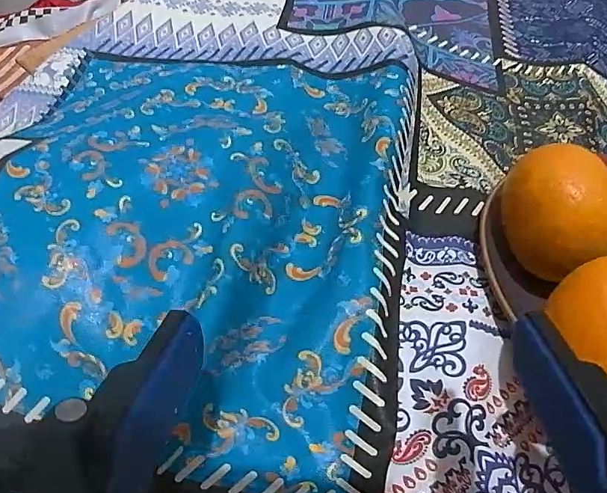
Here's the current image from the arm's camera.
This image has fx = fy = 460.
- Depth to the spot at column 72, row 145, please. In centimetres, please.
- It's roughly 20.6 centimetres from the lens.
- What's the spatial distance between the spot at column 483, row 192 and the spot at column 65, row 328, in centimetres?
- approx 22.1 centimetres
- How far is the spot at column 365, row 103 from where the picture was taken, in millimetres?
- 263 millimetres, roughly.
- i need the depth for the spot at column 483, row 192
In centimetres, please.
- It's about 24.5 centimetres away.
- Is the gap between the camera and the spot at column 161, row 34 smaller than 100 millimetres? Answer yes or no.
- No.
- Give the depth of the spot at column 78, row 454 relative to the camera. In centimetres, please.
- The camera is 6.7 centimetres from the spot at column 78, row 454.
